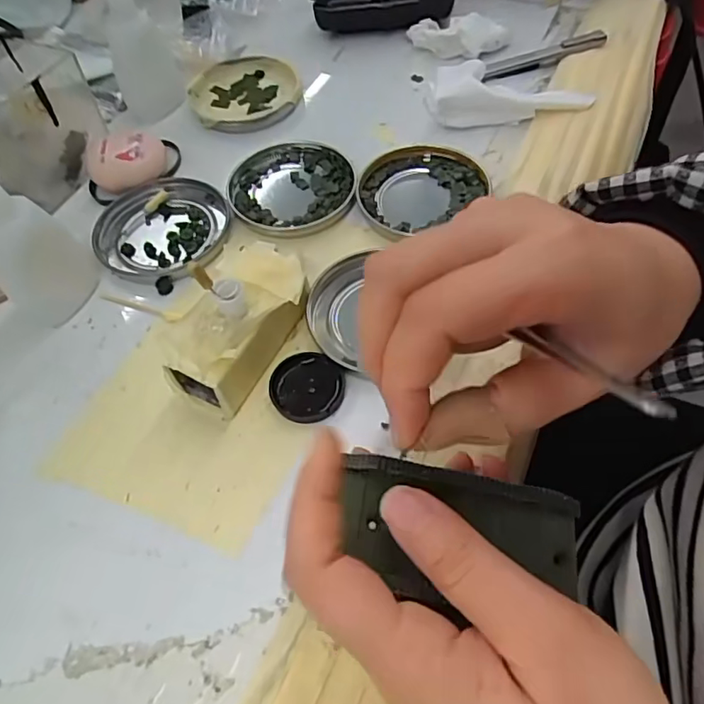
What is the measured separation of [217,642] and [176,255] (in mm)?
208

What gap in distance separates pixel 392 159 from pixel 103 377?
21.7 cm

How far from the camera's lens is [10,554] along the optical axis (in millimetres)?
246

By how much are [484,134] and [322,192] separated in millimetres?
121

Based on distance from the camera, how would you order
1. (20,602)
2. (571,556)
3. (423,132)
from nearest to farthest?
(571,556)
(20,602)
(423,132)

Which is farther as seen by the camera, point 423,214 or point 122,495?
point 423,214

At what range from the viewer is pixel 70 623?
23.2 centimetres

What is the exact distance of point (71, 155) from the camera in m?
0.362

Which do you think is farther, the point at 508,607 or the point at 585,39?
the point at 585,39

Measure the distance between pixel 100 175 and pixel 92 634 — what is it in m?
0.263

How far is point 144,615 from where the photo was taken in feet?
0.761

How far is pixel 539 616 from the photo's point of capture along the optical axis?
0.152 metres

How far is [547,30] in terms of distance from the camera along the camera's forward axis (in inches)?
17.46

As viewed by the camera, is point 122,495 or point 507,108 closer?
point 122,495

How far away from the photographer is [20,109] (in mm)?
320

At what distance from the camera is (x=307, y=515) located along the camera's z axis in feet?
0.552

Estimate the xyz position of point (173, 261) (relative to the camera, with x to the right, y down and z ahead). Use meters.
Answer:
(-0.104, -0.053, 0.331)

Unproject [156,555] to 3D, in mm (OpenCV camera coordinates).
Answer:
(-83, 86, 244)

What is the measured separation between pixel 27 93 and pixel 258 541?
279mm

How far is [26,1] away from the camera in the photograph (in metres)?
0.451

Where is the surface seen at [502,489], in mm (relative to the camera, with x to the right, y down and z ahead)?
(53, 48, 201)

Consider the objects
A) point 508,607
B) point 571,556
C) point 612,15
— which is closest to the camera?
point 508,607

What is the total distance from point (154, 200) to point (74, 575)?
0.717 feet
